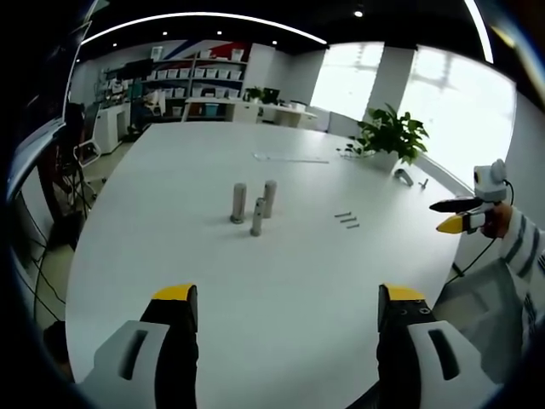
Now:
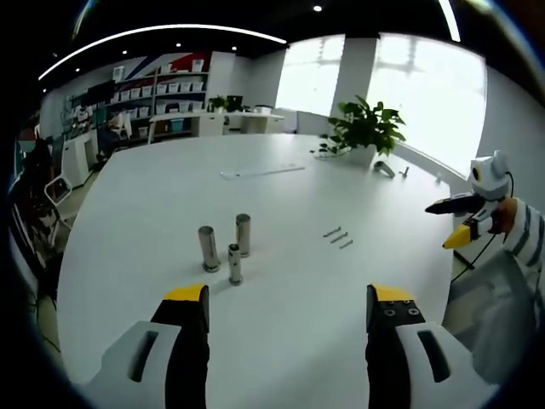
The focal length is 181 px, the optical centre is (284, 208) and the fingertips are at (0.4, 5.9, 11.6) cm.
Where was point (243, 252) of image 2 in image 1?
[265, 214]
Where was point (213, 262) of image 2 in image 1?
[239, 216]
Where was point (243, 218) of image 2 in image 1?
[271, 183]
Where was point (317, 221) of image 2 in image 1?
[331, 205]
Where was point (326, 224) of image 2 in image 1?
[339, 208]
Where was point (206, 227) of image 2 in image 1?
[240, 185]
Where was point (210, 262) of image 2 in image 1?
[237, 216]
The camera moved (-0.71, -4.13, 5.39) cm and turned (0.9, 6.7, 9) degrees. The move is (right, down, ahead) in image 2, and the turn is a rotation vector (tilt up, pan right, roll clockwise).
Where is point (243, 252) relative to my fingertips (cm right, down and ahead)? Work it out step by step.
Match in image 1: (265, 214)
Lens distortion: too large to triangulate
Estimated depth ≈ 25.2 cm
Right of the camera ≈ -6.0 cm
Down from the camera ≈ 6.4 cm
Offset = (right, down, depth) − fingertips = (-6.0, 6.4, 25.2) − (0.4, 5.9, 11.6) = (-6.4, 0.5, 13.6) cm
If I closed now, would that point be between the fingertips? no
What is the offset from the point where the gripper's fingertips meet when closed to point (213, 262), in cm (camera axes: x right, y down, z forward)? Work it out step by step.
Match in image 1: (239, 216)
Lens distortion: too large to triangulate
Estimated depth ≈ 21.7 cm
Right of the camera ≈ -9.4 cm
Down from the camera ≈ 7.2 cm
Offset = (right, down, depth) − fingertips = (-9.4, 7.2, 21.7) − (0.4, 5.9, 11.6) = (-9.8, 1.3, 10.1) cm
If I closed now, would that point be between the fingertips? no
